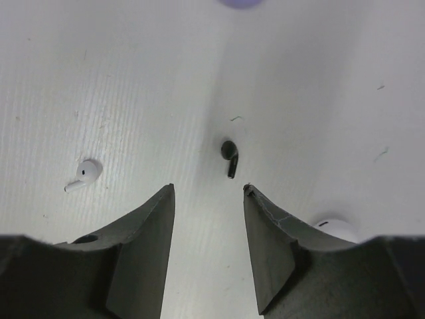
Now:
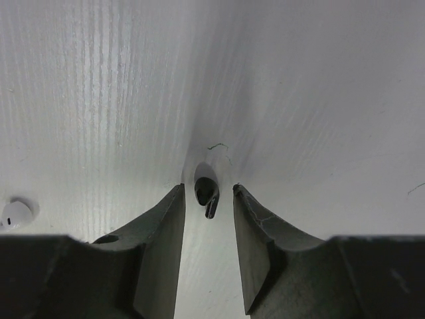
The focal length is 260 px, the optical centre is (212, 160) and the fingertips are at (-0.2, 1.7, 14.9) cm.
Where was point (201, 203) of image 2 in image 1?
[224, 157]
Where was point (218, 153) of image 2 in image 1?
[237, 123]
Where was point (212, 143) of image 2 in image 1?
[234, 115]
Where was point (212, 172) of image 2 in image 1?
[233, 138]
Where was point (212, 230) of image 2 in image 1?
[233, 191]
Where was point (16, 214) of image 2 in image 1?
[88, 168]
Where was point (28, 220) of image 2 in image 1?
[95, 175]
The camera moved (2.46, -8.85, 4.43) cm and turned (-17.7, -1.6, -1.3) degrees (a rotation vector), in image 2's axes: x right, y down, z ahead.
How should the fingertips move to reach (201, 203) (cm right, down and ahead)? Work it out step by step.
In image 1: (224, 157)
Lens distortion: small
Without the rotation = (224, 157) rotated by (17.7, 1.6, 1.3) degrees = (233, 74)
Shift in y = 74 − 203 = -129 px
Pixels from centre = 74 − 160 = -86 px
Depth = (focal length × move down − pixels from centre × move ahead) ÷ shift = (260 × (-8.85) − (-86) × 4.43) ÷ (-129) = (-2301 − (-380.98)) ÷ (-129) = -1920.02 ÷ (-129) = 14.9 cm
Right of the camera = (x − centre x) × depth ÷ focal length = (201 − 212) × 14.9 ÷ 260 = -0.6 cm
Down from the camera = (y − centre y) × depth ÷ focal length = (203 − 160) × 14.9 ÷ 260 = 2.5 cm
From the fingertips = (right, down, depth) − fingertips = (-0.6, 2.5, 14.9) − (-0.2, 1.7, 14.9) = (-0.4, 0.8, 0.0) cm
Would closing now pinch that exact spot? yes
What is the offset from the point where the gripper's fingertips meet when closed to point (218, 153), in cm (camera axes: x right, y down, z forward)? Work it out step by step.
In image 1: (237, 123)
Lens distortion: small
Without the rotation = (237, 123) rotated by (17.7, 1.6, 1.3) degrees = (249, 35)
Shift in y = 35 − 153 = -118 px
Pixels from centre = 35 − 160 = -125 px
Depth = (focal length × move down − pixels from centre × move ahead) ÷ shift = (260 × (-8.85) − (-125) × 4.43) ÷ (-118) = (-2301 − (-553.75)) ÷ (-118) = -1747.25 ÷ (-118) = 14.8 cm
Right of the camera = (x − centre x) × depth ÷ focal length = (218 − 212) × 14.8 ÷ 260 = 0.3 cm
Down from the camera = (y − centre y) × depth ÷ focal length = (153 − 160) × 14.8 ÷ 260 = -0.4 cm
From the fingertips = (right, down, depth) − fingertips = (0.3, -0.4, 14.8) − (-0.2, 1.7, 14.9) = (0.5, -2.1, -0.1) cm
Would closing now pinch that exact spot? no
